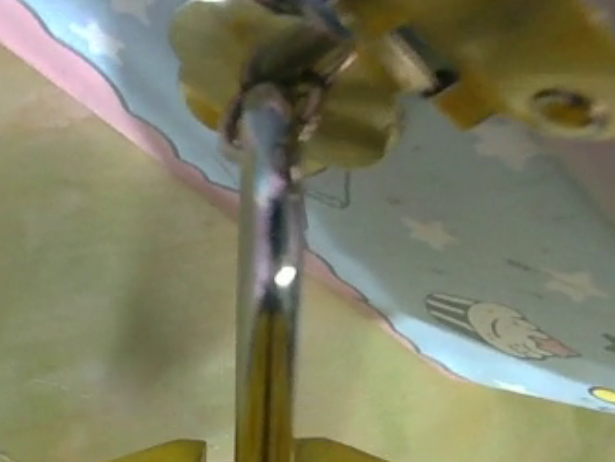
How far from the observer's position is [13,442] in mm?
89

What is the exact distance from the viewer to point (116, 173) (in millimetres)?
97

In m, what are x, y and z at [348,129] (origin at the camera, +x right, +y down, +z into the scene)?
(0.004, -0.009, 0.065)

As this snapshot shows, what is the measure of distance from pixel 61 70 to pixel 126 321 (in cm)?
3.5

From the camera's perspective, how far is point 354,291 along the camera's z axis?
4.49 inches

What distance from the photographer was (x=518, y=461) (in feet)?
0.486

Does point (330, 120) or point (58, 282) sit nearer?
point (330, 120)

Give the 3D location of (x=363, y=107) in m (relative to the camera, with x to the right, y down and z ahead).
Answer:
(0.005, -0.011, 0.063)

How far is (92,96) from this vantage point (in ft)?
0.295

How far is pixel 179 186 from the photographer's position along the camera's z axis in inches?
4.06

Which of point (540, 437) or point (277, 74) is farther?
point (540, 437)

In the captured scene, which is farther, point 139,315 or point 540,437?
point 540,437

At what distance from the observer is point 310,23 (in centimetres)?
5.8

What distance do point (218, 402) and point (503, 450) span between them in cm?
6.6

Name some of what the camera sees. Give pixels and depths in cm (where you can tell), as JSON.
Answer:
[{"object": "padlock", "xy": [288, 81], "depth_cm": 6.3}, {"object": "key", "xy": [269, 319]}, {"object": "brass clasp", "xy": [505, 41]}]

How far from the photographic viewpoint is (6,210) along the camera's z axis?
8.8 centimetres

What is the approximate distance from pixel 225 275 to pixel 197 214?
0.010m
